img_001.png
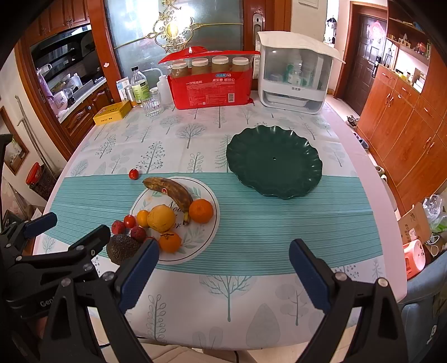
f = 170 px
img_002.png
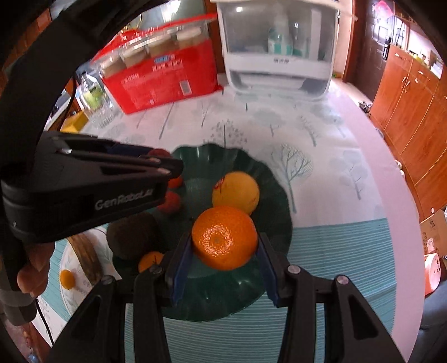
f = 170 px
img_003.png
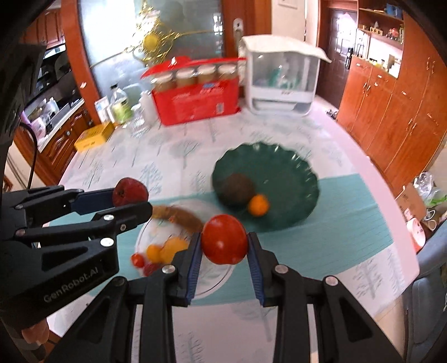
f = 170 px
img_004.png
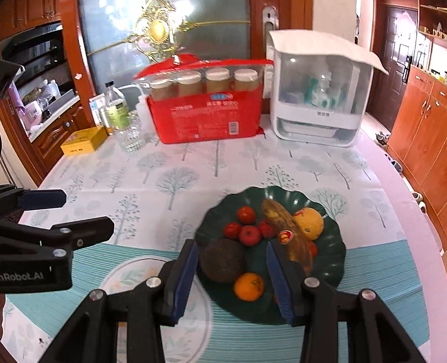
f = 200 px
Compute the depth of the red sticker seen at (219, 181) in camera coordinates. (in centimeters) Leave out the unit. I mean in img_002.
19.3

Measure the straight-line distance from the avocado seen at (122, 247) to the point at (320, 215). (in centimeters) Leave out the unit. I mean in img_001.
40.0

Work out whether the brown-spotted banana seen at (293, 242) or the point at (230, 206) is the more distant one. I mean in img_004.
point at (230, 206)

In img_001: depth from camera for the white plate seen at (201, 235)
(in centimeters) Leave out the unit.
31.8

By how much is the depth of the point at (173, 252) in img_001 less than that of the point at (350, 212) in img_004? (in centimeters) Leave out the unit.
4.8

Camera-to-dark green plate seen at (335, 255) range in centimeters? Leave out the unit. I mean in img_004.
25.9

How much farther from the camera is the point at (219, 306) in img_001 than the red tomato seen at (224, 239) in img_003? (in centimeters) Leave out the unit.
13.7

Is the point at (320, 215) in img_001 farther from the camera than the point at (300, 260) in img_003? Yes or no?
Yes

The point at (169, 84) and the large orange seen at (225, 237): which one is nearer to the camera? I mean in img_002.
large orange seen at (225, 237)

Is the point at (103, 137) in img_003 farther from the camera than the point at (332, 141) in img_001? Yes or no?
Yes

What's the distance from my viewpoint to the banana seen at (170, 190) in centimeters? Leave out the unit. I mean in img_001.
34.1

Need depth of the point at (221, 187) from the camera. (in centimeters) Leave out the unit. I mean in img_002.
18.6

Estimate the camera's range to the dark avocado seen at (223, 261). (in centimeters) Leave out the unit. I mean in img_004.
23.7

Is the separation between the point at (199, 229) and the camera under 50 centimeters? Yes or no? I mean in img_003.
Yes

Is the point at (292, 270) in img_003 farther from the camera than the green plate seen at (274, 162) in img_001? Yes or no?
No

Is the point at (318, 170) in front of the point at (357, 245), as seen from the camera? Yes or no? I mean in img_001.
No

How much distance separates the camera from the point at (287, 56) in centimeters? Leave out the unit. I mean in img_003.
40.1

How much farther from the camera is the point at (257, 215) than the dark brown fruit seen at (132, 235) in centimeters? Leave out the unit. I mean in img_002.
3.9

